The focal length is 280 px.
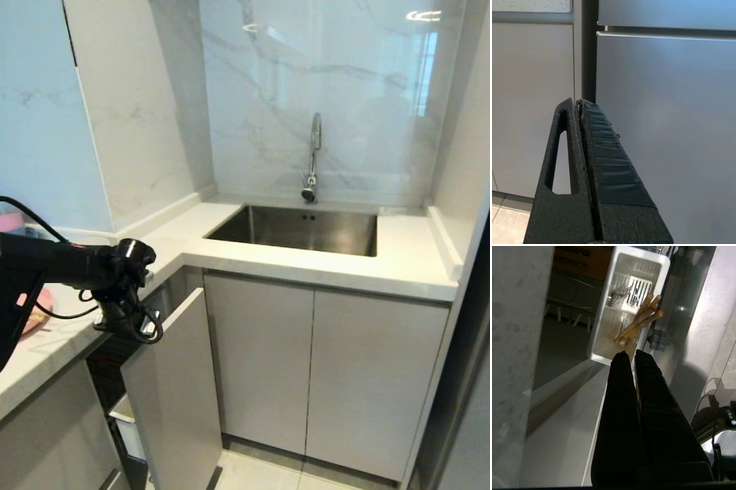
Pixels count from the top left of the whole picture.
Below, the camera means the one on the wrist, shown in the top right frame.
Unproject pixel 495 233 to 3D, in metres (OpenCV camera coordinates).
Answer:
(-0.417, 0.397, 0.913)

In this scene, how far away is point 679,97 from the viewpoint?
21.60 inches

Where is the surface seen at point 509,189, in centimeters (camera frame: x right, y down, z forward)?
(-37.8, 24.6, 95.0)

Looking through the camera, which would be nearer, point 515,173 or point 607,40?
point 607,40

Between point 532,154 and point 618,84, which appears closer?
point 618,84

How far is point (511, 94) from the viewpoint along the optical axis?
2.250 ft

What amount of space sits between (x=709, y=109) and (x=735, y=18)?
16.6 centimetres

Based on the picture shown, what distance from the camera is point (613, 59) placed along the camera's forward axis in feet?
1.70

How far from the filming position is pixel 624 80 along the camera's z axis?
0.54 metres

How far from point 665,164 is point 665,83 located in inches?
8.34

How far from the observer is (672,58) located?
1.653ft

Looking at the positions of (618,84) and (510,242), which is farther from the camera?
(510,242)

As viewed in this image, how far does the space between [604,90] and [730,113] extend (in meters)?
0.23

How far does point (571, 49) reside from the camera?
59.4cm

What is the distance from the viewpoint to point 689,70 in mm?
512

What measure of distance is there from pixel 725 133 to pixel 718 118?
0.04m

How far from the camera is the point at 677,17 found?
465mm
